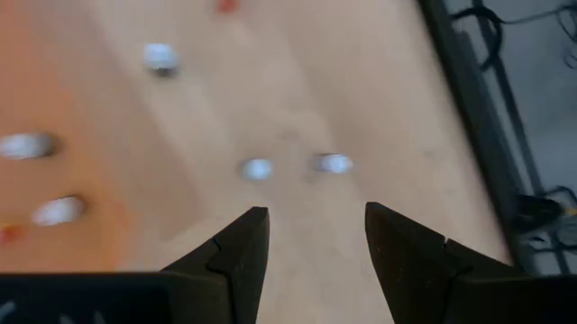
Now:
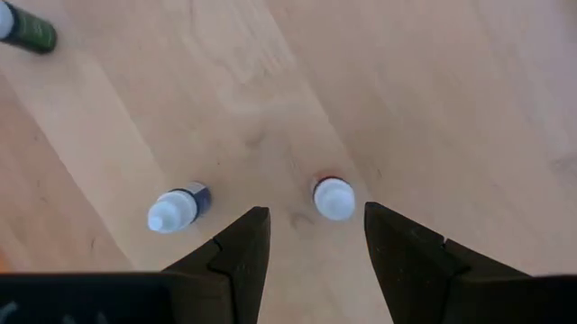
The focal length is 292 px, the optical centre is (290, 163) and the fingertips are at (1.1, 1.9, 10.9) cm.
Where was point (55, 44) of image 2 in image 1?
[175, 75]
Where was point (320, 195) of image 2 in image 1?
[325, 162]
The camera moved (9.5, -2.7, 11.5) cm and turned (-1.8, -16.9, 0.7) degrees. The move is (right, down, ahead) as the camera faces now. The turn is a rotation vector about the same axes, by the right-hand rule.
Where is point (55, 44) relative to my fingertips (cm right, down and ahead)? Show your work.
Same point in image 1: (175, 75)
Lens distortion: small
With the camera's turn undone = (175, 75) rotated by (1.8, 16.9, -0.7) degrees = (265, 72)
Parallax in x = 265 - 55 = 210 px
Pixels from centre = 265 - 290 = -25 px
Depth = (focal length · move right - pixels from centre · move ahead) / parallax = (292 · 9.5 - (-25) · 11.5) / 210 = (2774 - (-287.5)) / 210 = 3061.5 / 210 = 14.6 cm
Right of the camera ≈ -11.9 cm
Down from the camera ≈ -6.1 cm
From the fingertips = (right, down, depth) - fingertips = (-11.9, -6.1, 14.6) - (1.1, 1.9, 10.9) = (-13.0, -8.0, 3.7) cm
Between the fingers? no
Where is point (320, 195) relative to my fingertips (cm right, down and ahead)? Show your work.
Same point in image 1: (325, 162)
Lens distortion: small
With the camera's turn undone = (325, 162) rotated by (1.8, 16.9, -0.7) degrees = (418, 151)
Parallax in x = 418 - 320 = 98 px
Pixels from centre = 418 - 290 = 128 px
Depth = (focal length · move right - pixels from centre · move ahead) / parallax = (292 · 9.5 - 128 · 11.5) / 98 = (2774 - 1472) / 98 = 1302 / 98 = 13.3 cm
Right of the camera = (x - centre x) · depth / focal length = (320 - 290) · 13.3 / 292 = 1.4 cm
Down from the camera = (y - centre y) · depth / focal length = (195 - 163) · 13.3 / 292 = 1.5 cm
From the fingertips = (right, down, depth) - fingertips = (1.4, 1.5, 13.3) - (1.1, 1.9, 10.9) = (0.3, -0.4, 2.4) cm
Between the fingers? no
